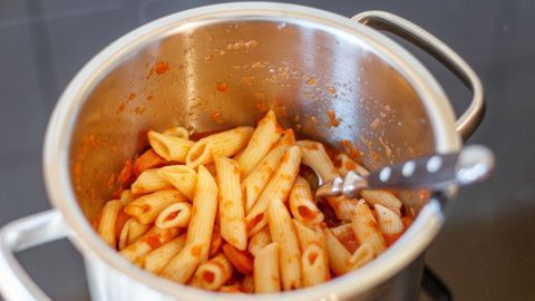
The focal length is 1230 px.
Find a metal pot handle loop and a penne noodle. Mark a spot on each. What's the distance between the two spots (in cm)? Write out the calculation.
Metal pot handle loop: at (439, 56), depth ≈ 69.8 cm
Penne noodle: at (196, 230), depth ≈ 66.8 cm
Offset across the image ≈ 16.7 cm
Depth offset = 69.8 − 66.8 = 3.0 cm
Total distance = √(offset across the image² + depth offset²) = √(16.7² + 3.0²) = 17.0 cm
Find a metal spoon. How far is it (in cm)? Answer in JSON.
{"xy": [417, 174], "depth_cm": 59.0}
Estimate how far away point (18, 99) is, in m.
0.805
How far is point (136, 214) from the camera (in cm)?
68.3
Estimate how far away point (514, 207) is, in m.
0.752
